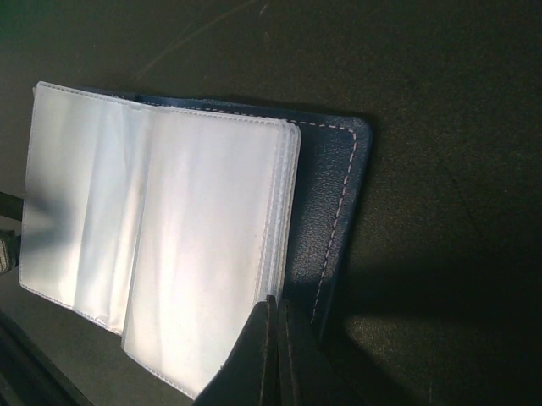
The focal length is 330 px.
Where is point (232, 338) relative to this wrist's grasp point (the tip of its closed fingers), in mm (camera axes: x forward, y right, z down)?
(7, -14, 8)

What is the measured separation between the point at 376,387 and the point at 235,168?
7.2cm

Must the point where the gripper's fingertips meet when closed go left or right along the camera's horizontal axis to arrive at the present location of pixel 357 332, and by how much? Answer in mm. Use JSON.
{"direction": "right", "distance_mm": 22}

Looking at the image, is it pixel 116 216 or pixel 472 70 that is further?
pixel 116 216

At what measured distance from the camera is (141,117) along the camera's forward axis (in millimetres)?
125

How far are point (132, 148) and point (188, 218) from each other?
0.133 ft

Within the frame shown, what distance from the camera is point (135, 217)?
0.419 ft

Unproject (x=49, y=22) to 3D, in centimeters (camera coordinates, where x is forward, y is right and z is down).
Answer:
(19.3, -12.8, -10.7)

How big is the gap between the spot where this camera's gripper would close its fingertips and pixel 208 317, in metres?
0.024

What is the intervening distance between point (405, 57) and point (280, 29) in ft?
0.135

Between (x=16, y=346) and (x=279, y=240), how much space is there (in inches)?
8.94

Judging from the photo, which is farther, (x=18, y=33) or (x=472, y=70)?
(x=18, y=33)

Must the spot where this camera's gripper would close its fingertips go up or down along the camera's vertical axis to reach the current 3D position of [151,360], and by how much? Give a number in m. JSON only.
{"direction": "down", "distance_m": 0.025}

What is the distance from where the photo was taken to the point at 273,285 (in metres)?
0.096

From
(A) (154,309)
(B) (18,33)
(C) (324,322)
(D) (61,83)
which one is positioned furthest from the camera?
(B) (18,33)

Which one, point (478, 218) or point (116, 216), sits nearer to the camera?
point (478, 218)

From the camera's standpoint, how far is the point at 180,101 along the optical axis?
12.6 cm

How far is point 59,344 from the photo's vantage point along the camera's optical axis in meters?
0.183

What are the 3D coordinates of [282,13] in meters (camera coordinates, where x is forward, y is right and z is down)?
(0.103, 0.005, -0.060)

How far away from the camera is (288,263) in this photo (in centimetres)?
9.9

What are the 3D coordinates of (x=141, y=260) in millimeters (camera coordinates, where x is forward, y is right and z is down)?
(124, -48, 21)

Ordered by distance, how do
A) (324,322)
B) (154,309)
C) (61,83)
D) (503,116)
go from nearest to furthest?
(503,116), (324,322), (154,309), (61,83)

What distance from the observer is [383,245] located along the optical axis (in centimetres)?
8.6

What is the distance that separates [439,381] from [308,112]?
7.8 centimetres

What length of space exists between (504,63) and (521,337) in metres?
0.059

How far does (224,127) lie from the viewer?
0.103 m

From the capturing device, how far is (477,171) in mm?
74
